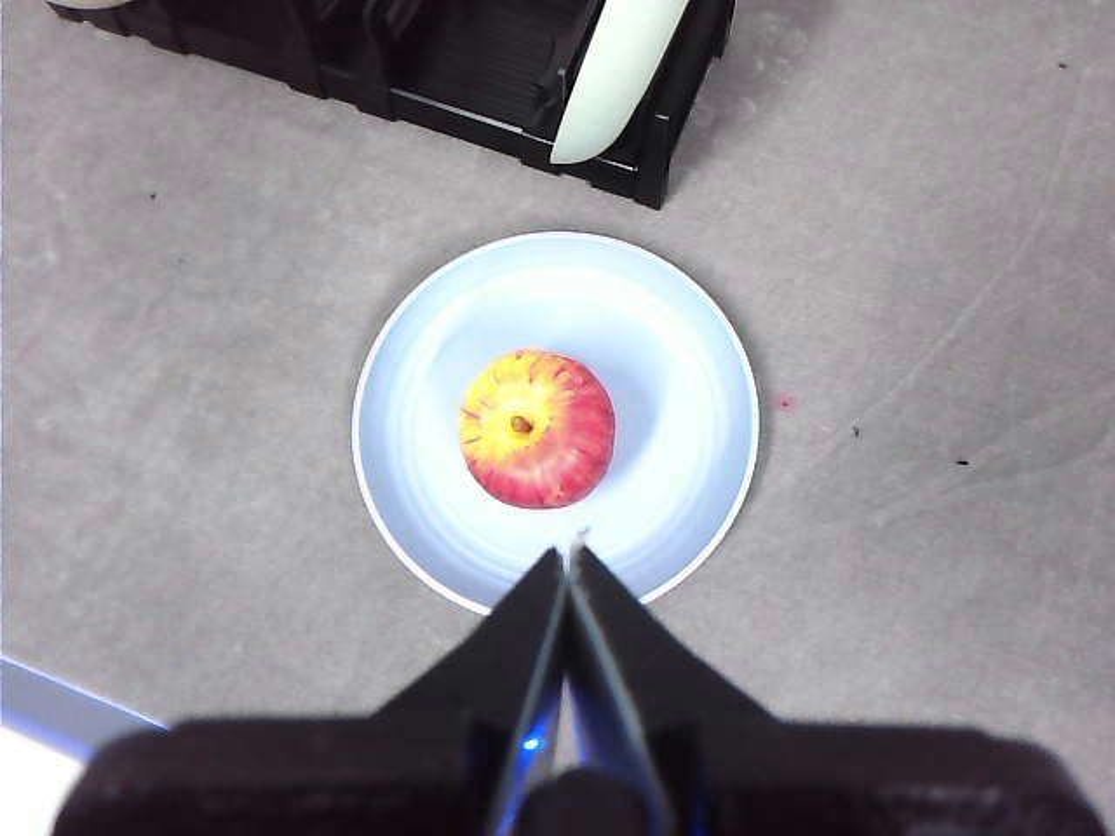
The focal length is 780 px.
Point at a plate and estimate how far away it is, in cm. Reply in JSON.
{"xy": [598, 300], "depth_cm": 42.5}
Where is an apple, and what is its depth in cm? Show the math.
Location: (535, 410)
Endpoints: (537, 350), (537, 507)
Size in the image = 507 − 350 = 157 px
True size ≈ 7.0 cm
Depth = focal length × true size / size in the image = 780 × 7.0 / 157 = 34.8 cm
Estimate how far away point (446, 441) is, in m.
0.41
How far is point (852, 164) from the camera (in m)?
0.44
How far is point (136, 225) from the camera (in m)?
0.45
